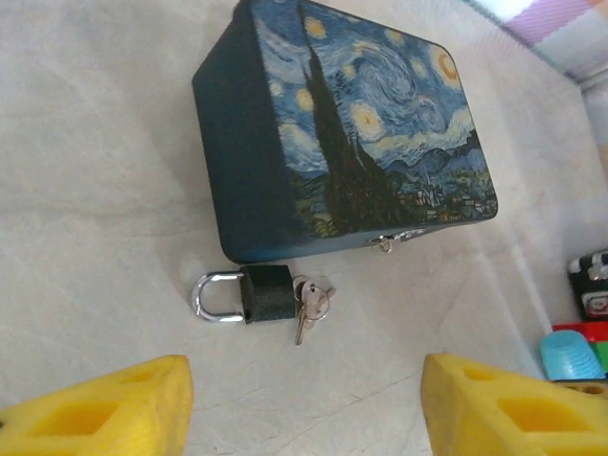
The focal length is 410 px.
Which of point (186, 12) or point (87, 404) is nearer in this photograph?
point (87, 404)

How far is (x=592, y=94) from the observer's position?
741 mm

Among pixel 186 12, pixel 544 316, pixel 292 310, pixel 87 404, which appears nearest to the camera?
pixel 87 404

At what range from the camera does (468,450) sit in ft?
0.232

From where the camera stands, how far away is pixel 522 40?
64.1cm

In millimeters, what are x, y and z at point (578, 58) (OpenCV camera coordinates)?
(471, -292, 695)

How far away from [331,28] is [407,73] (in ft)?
0.198

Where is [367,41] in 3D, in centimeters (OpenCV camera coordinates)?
(3.7, -10.9, 23.7)

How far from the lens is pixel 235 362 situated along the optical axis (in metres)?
0.219

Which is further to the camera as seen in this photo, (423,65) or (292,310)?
(423,65)

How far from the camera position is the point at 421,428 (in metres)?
0.284

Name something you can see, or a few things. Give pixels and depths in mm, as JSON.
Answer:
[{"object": "key", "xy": [311, 306], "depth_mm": 252}, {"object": "counter", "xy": [90, 158], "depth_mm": 203}, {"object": "padlock", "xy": [254, 295], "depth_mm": 221}, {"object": "painted tin", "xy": [361, 147], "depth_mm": 209}]

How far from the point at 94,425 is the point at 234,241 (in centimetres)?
14.8

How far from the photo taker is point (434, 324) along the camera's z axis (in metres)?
0.321

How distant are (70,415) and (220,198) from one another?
0.165 metres

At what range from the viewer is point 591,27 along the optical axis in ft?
2.073

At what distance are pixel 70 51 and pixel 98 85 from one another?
0.84 inches

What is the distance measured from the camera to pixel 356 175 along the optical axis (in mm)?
202
